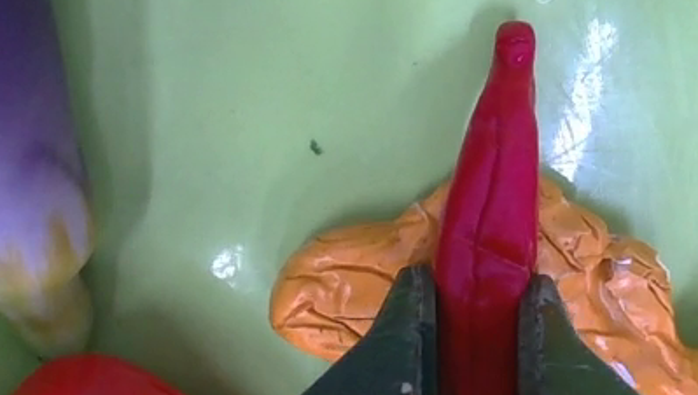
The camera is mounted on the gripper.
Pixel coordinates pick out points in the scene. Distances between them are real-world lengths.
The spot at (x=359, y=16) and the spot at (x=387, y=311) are 5.9 centimeters apart.
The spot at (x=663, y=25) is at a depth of 14.7 centimeters.
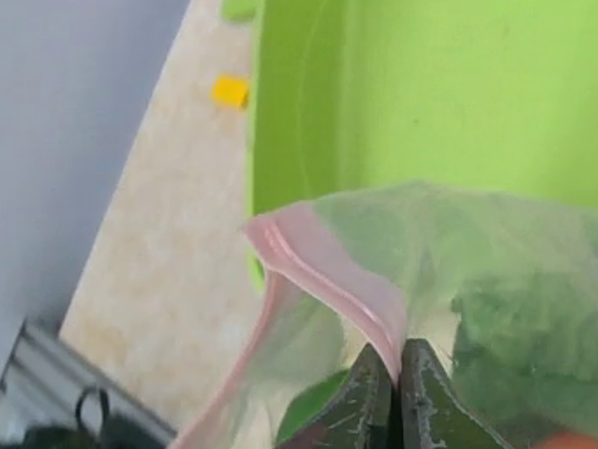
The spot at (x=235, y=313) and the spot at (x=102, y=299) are 19.6 centimeters apart.
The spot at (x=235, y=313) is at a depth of 63.3 centimeters.
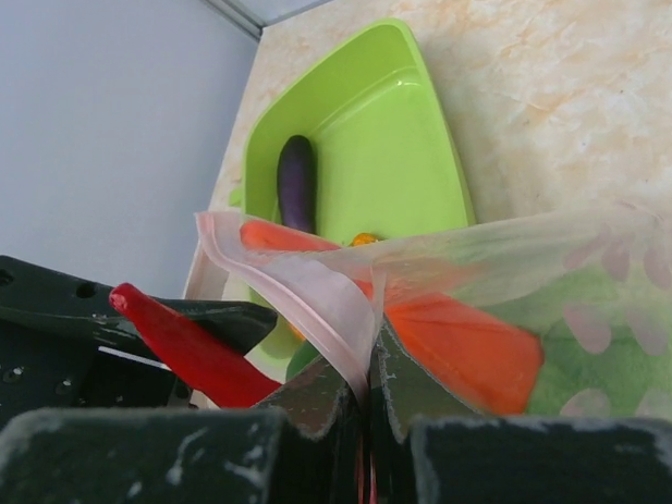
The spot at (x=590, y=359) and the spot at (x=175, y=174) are 73.5 centimeters apart.
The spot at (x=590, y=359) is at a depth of 29.8 centimeters.
